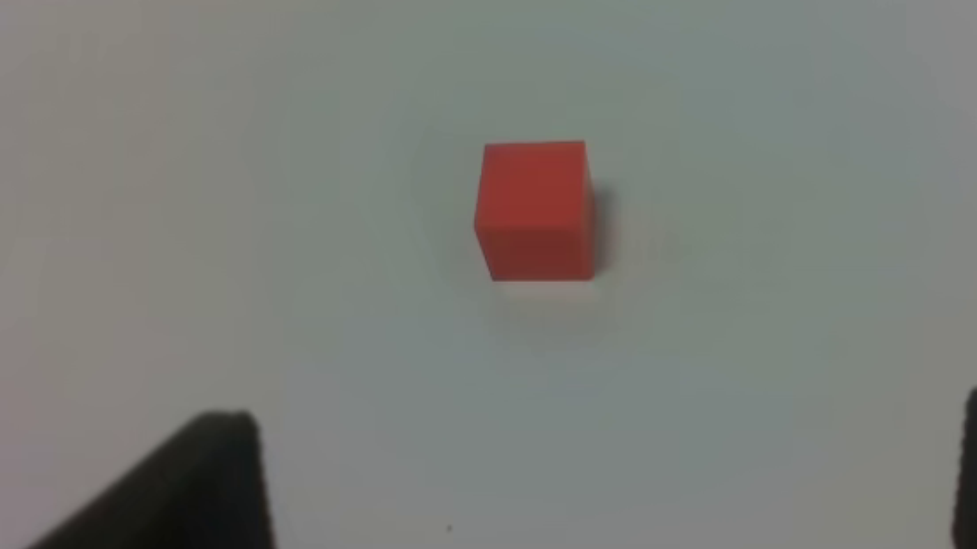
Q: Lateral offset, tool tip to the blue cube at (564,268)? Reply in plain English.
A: I can't answer that: there isn't a blue cube in the photo.
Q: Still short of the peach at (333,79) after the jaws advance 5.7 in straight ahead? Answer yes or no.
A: This photo doesn't show any peach.
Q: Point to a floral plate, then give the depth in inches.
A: No floral plate in view, so I can't say.
Q: Sideways distance, fingertips to the red cube at (537,208)? Reply in plain English.
A: From here, 0.5 in left.
